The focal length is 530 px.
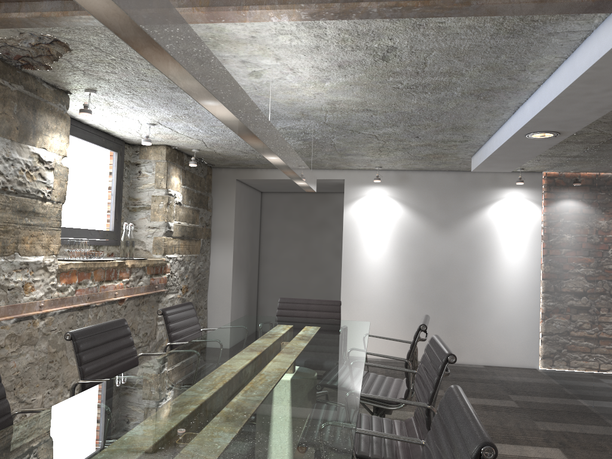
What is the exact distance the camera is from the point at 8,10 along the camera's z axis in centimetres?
209

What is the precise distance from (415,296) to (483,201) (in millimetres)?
1301

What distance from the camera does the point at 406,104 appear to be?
11.0 ft

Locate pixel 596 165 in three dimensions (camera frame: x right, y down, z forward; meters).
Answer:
(2.40, -0.53, 4.37)

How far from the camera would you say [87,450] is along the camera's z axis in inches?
49.8

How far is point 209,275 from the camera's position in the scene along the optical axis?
20.7 feet

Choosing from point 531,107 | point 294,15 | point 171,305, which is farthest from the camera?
point 171,305

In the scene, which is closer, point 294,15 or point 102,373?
point 294,15

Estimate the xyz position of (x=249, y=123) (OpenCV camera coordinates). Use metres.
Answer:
(-0.20, -0.38, 1.89)

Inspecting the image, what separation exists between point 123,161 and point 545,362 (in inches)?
185

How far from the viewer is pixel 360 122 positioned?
3.87m

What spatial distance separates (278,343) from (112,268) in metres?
1.80

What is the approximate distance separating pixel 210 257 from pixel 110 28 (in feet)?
17.6

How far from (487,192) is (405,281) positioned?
1.35m

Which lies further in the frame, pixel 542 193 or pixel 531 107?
pixel 542 193

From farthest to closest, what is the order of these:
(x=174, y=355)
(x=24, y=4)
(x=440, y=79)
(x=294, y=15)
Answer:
(x=440, y=79), (x=174, y=355), (x=24, y=4), (x=294, y=15)

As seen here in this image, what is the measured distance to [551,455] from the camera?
3.25 meters

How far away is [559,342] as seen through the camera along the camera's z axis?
513 centimetres

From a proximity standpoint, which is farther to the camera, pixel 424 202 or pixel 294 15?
pixel 424 202

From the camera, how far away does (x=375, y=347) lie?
19.7ft

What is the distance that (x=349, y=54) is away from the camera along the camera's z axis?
2.55 metres

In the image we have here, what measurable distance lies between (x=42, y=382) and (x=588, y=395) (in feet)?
13.6

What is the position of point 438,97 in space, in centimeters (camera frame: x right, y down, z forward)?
(80, -80, 320)
